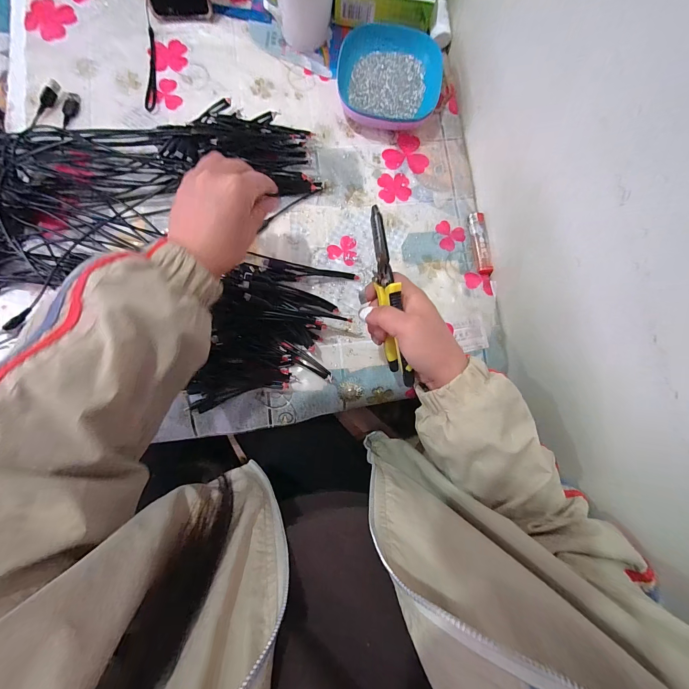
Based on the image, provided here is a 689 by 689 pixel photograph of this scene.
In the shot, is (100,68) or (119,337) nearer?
(119,337)

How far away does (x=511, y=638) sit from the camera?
17.4 cm

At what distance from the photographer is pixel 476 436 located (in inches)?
10.90

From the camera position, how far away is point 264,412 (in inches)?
15.84

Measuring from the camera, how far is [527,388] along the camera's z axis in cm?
40.5

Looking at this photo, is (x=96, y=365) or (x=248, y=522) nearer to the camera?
(x=96, y=365)

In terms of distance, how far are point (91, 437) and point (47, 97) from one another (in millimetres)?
464

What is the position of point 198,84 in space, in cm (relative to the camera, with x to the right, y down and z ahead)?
(-19.9, -35.4, 44.4)

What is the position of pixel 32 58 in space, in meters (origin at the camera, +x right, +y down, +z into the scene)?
(-0.408, -0.374, 0.425)

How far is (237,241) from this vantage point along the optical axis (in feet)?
0.937

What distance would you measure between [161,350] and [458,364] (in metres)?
0.248

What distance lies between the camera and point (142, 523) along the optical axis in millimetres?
235

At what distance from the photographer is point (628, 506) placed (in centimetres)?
28.8

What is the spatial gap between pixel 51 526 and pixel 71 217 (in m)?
0.367

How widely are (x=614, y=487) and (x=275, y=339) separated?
14.78 inches

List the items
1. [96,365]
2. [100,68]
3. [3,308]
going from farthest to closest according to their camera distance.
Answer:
1. [100,68]
2. [3,308]
3. [96,365]

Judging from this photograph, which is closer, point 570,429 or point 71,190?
point 570,429

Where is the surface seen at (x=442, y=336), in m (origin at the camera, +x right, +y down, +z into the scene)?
(0.087, -0.007, 0.290)

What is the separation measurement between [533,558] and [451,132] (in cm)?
51.6

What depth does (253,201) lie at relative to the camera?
29.3 cm

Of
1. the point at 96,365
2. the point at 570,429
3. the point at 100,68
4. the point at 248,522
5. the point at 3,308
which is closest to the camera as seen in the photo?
the point at 96,365

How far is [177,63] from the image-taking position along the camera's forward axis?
44.4 cm

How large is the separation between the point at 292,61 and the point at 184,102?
16.2 centimetres
